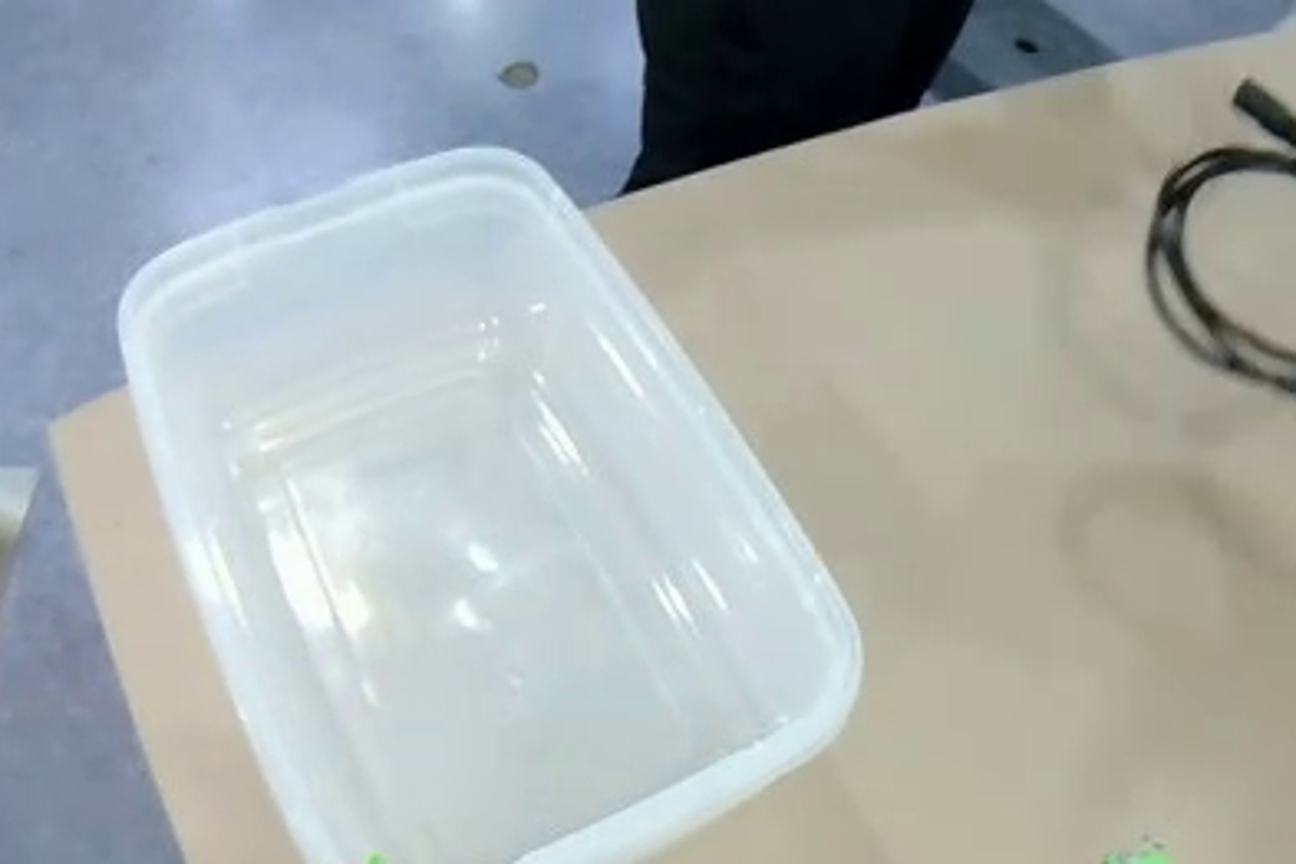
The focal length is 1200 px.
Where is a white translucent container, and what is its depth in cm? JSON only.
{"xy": [532, 624], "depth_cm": 53.2}
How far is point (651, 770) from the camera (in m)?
0.506
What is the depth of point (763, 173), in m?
0.718
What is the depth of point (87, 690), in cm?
137.8
